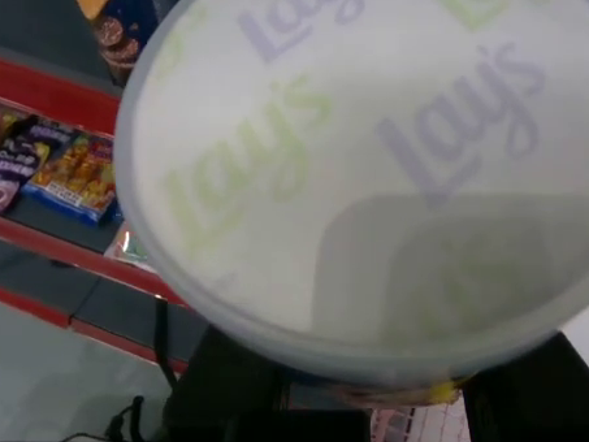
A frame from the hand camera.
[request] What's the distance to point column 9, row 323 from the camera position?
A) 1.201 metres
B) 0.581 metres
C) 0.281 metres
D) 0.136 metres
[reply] A)
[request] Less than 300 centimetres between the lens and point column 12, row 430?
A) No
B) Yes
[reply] B)
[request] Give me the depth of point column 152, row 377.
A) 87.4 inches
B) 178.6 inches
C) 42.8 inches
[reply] C)
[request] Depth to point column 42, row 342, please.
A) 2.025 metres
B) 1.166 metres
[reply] B)
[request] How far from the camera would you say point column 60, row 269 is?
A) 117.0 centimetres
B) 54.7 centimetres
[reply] A)
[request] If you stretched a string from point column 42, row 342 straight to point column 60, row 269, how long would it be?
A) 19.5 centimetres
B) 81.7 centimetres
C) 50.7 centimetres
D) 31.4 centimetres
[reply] A)
